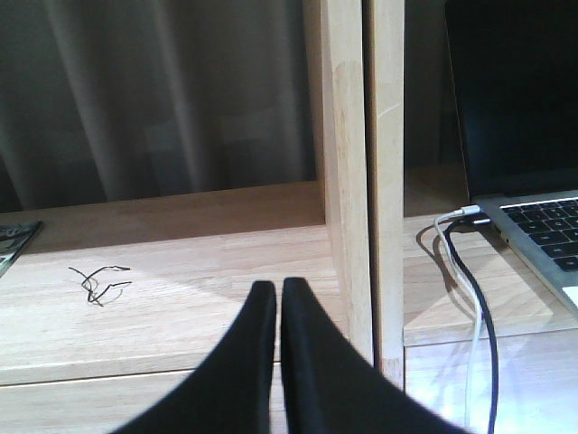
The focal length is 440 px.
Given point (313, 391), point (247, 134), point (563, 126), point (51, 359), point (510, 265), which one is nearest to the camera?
point (313, 391)

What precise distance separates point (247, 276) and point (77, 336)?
15.0 cm

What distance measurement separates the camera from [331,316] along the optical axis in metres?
0.35

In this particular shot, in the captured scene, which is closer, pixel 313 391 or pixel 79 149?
pixel 313 391

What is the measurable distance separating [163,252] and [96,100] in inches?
11.13

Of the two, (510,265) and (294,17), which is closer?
(510,265)

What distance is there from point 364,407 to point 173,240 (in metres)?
0.46

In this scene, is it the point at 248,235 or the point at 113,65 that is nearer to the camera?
the point at 248,235

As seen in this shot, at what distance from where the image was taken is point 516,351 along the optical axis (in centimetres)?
35.1

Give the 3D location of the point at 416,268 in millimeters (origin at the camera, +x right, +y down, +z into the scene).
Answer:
(126, 64, 408)

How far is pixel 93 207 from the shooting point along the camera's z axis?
614 millimetres

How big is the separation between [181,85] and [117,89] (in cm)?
8.9

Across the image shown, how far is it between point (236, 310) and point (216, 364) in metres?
0.31

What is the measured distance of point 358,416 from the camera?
0.201 feet

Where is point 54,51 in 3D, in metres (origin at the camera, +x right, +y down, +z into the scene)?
(-0.301, -0.197, 0.607)

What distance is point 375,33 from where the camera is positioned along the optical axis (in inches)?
9.78

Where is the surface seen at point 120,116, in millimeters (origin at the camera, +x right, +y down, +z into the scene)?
(-226, -117, 645)

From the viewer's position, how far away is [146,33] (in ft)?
1.97

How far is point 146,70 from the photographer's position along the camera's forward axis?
619mm

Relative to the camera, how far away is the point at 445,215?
46.2 centimetres

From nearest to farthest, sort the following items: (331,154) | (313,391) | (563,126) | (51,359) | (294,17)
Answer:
(313,391) < (331,154) < (51,359) < (563,126) < (294,17)

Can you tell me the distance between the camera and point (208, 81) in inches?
24.83

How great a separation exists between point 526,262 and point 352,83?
0.795 ft
